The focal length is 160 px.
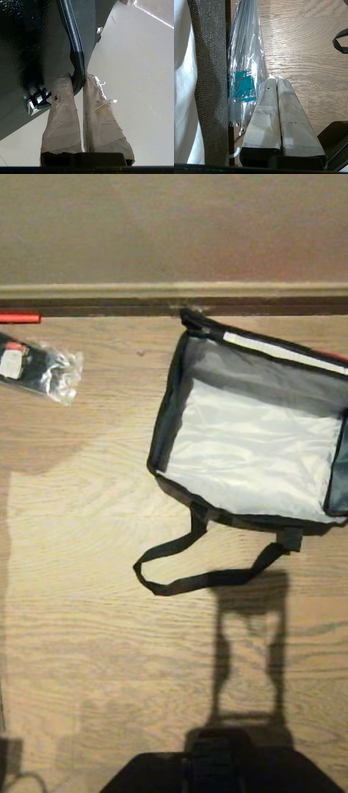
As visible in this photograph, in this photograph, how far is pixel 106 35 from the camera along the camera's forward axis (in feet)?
1.492

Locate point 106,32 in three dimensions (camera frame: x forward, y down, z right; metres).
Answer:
(0.457, -0.156, 0.052)

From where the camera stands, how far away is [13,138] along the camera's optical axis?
40.4 cm

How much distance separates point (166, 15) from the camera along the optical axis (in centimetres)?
41.3

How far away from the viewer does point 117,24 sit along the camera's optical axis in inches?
17.97

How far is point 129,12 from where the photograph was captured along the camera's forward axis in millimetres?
462

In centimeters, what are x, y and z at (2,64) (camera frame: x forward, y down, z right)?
(10.4, -1.6, -6.1)

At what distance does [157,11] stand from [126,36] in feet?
0.305

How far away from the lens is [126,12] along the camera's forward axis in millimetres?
463

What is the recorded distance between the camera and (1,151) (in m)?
0.397

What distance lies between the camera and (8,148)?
0.397 meters

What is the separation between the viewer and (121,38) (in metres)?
0.437

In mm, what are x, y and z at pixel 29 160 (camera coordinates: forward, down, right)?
(384, 191, -148)
